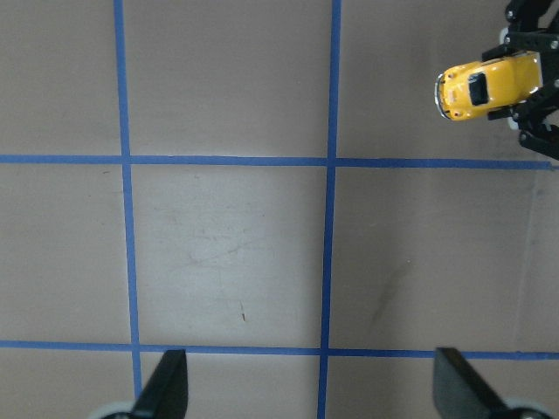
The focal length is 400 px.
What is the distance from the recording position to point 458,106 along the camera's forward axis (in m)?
0.359

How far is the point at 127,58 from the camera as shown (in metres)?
0.453

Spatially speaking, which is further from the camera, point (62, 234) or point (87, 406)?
point (87, 406)

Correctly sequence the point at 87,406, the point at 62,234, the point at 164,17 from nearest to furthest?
the point at 164,17
the point at 62,234
the point at 87,406

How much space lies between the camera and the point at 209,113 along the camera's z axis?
46.3 cm

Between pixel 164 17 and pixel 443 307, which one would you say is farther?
pixel 443 307

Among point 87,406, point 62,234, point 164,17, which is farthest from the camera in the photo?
point 87,406

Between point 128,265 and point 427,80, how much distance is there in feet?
1.357

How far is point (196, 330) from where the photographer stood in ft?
1.676

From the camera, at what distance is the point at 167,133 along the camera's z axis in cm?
46.8

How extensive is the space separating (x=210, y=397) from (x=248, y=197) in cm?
27.0

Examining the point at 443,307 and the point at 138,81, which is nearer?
the point at 138,81

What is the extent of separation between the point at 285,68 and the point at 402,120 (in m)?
0.145

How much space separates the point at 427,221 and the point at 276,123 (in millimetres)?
212

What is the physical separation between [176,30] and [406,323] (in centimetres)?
43.8

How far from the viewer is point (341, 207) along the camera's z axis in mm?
479

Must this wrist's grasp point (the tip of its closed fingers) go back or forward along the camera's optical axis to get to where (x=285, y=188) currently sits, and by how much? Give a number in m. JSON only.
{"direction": "forward", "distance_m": 0.316}

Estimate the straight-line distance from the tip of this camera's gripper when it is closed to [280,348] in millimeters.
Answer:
372

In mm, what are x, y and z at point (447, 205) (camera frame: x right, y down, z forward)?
(193, -4, 475)

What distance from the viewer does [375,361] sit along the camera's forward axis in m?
0.513

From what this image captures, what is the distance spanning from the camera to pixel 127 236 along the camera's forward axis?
19.31 inches

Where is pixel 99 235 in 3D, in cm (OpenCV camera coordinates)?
(-22.4, 3.2, 49.1)

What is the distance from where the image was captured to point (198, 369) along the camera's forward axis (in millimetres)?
520

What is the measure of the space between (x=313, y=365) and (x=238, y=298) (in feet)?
0.423

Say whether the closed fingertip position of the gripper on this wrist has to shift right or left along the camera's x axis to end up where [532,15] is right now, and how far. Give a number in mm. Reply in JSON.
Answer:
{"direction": "right", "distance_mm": 179}

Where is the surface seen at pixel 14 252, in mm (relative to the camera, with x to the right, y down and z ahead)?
(-332, 54, 497)

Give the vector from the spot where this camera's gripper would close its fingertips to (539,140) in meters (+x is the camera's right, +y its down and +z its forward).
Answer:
(0.187, -0.112, 0.152)
